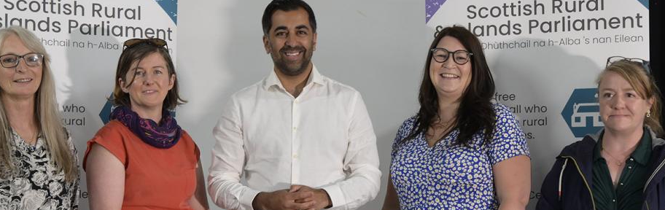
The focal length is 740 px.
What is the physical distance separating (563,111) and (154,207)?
1.90 m

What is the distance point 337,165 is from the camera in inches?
121

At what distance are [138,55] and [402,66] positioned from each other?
5.38 feet

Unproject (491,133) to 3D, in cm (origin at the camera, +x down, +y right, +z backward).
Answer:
(11, 60, -278)

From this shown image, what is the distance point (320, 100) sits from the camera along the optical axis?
311 cm

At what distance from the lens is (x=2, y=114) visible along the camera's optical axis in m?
2.67

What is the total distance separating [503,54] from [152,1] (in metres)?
1.76

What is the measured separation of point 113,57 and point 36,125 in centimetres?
81

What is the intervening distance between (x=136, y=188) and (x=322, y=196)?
0.71m

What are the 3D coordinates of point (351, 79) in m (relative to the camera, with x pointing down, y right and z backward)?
(-0.14, 0.10, -4.04)

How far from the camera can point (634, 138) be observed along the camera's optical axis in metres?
2.99

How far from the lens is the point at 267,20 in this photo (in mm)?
3148

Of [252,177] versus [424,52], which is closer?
[252,177]

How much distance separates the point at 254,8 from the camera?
3996mm

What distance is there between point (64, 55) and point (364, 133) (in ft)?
4.83

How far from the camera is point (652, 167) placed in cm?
288

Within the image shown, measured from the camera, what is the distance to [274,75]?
3.12 meters

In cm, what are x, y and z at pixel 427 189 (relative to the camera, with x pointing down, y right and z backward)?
(33, 37, -286)

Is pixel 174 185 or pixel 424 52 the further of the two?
pixel 424 52

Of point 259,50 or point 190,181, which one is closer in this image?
point 190,181

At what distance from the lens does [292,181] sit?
302 centimetres
